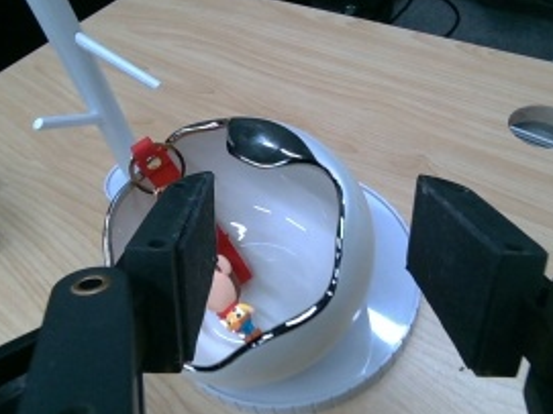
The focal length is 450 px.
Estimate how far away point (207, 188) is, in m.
0.100
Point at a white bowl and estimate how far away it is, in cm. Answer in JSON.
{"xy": [290, 204], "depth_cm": 25.2}
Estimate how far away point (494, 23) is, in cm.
150.1
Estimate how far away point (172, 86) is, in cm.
44.7
